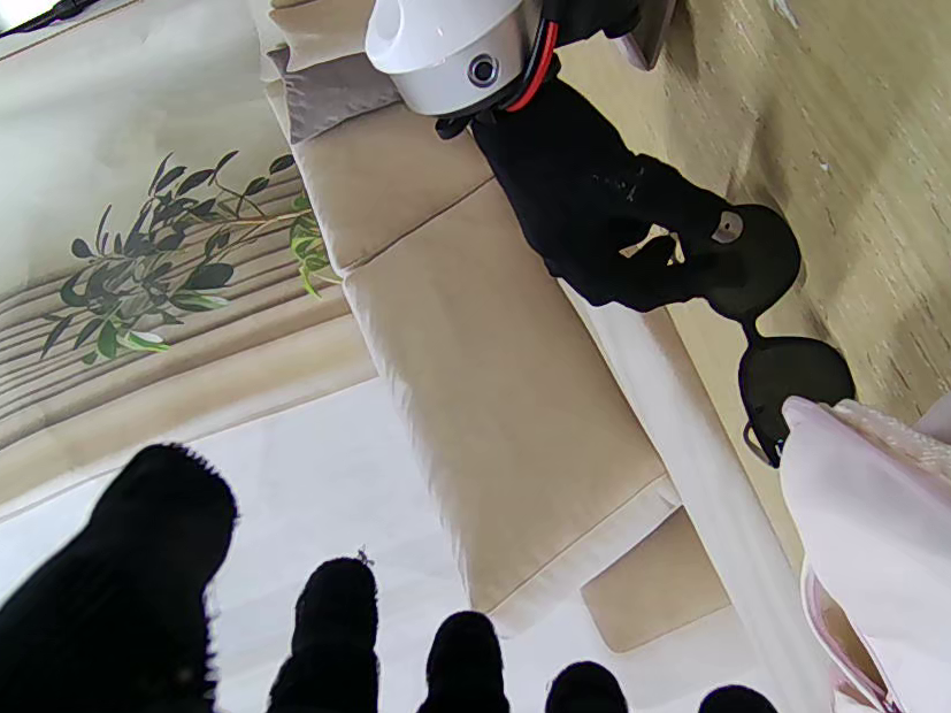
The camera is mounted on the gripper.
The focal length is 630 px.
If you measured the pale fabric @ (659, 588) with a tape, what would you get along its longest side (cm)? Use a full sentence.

Measured end to end, the pale fabric @ (659, 588) is approximately 11.4 centimeters.

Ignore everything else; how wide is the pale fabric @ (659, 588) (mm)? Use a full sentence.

The pale fabric @ (659, 588) has a width of 74 millimeters.

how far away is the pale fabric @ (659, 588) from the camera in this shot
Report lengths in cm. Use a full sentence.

In this image, the depth of the pale fabric @ (659, 588) is roughly 54.7 centimeters.

